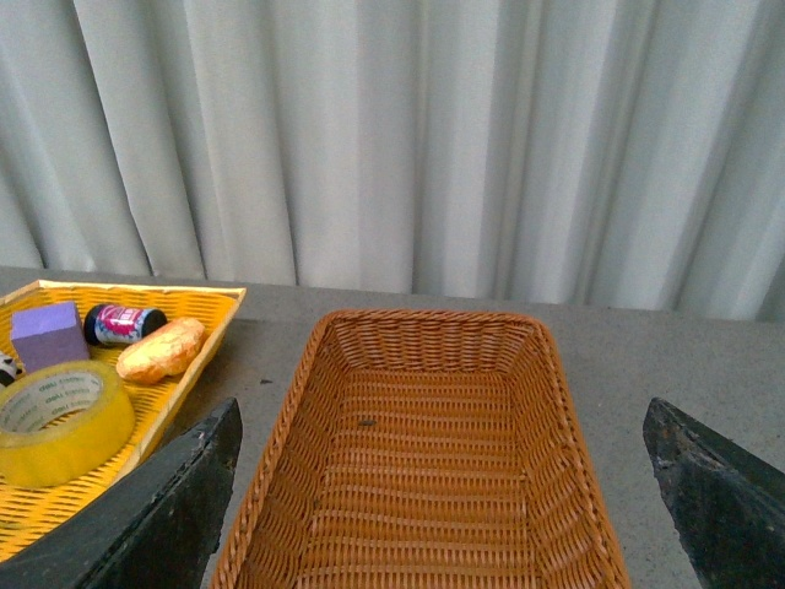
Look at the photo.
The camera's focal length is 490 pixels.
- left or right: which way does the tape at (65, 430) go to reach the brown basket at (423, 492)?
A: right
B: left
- A
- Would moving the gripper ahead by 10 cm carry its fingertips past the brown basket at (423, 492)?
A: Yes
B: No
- B
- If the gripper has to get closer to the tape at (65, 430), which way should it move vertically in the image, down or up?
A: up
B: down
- B
